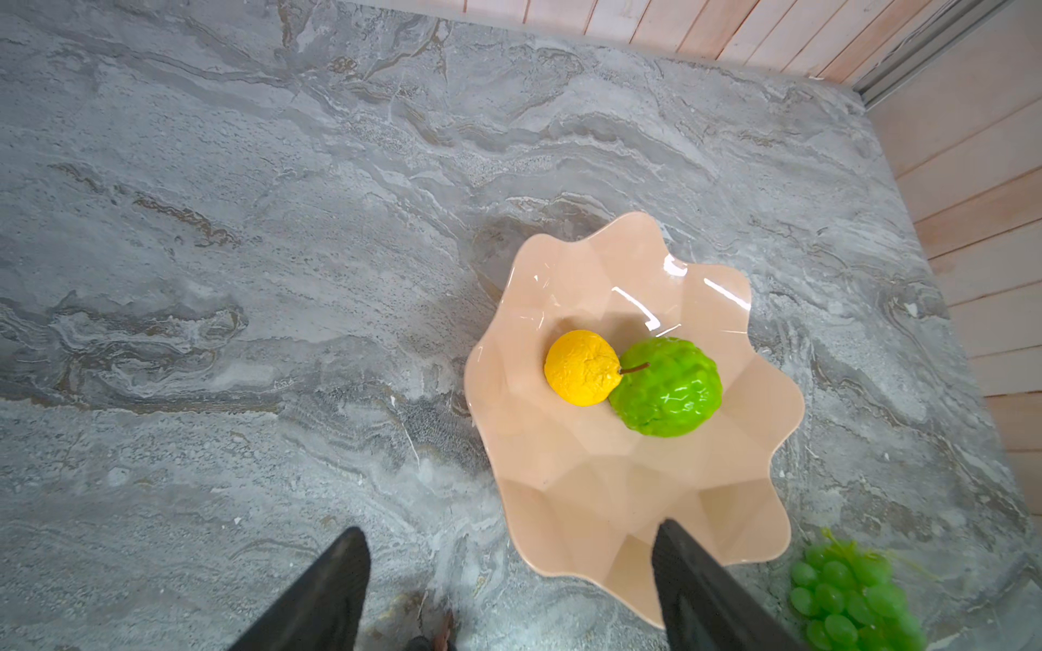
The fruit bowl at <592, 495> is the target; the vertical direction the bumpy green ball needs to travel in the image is down.
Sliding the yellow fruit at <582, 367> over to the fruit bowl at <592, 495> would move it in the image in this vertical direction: down.
